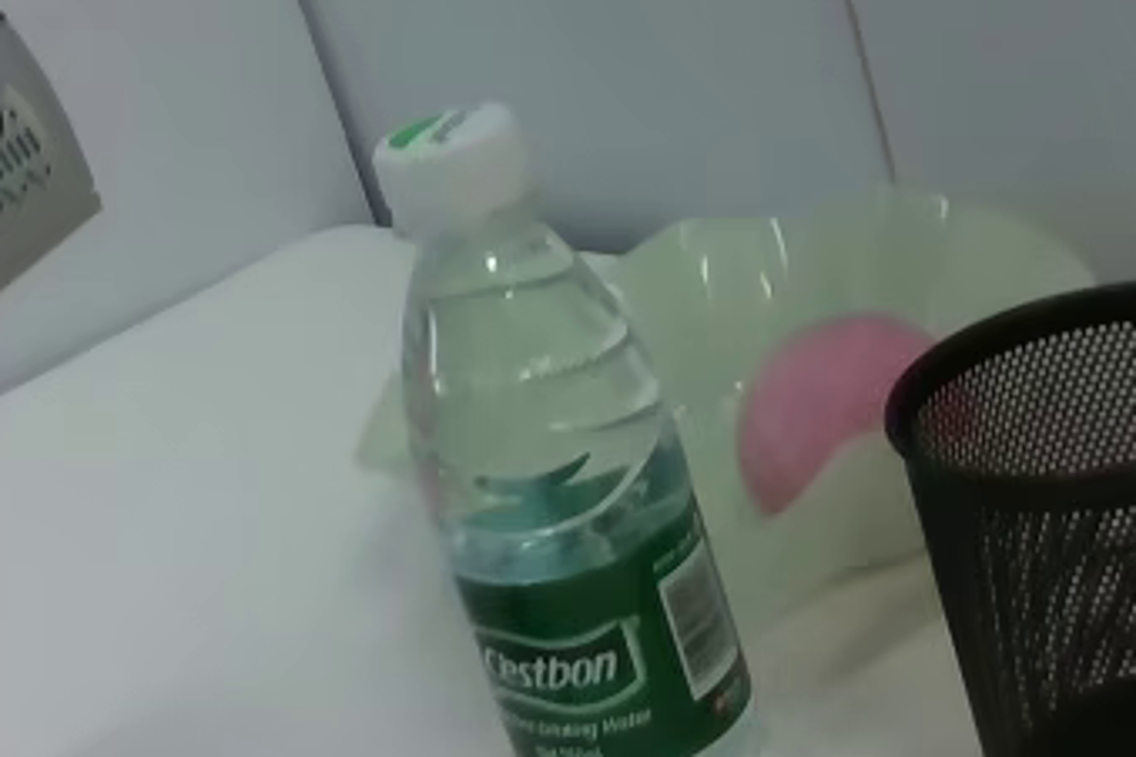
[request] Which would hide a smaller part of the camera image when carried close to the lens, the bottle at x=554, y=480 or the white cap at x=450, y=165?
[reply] the white cap
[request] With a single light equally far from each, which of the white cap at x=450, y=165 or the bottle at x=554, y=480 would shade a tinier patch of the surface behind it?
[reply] the white cap
